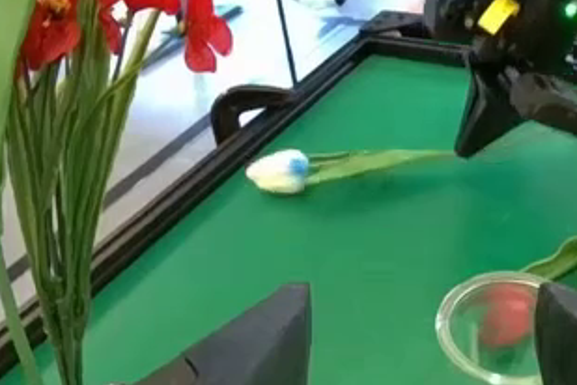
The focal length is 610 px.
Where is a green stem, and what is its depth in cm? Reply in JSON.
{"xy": [17, 331], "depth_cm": 22.7}
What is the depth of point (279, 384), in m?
0.081
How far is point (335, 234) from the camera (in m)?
0.461
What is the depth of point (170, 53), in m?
3.071
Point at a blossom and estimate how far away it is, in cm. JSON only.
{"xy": [279, 172], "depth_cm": 49.4}
